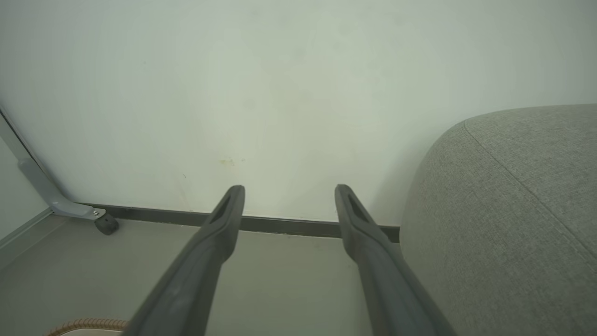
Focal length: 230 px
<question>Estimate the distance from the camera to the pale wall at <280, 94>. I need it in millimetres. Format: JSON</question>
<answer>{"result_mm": 385}</answer>
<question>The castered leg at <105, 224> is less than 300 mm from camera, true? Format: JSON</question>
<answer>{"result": false}</answer>
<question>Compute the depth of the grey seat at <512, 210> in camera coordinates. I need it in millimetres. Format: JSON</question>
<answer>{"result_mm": 164}</answer>
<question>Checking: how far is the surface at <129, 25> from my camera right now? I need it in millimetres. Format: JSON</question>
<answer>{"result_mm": 374}</answer>
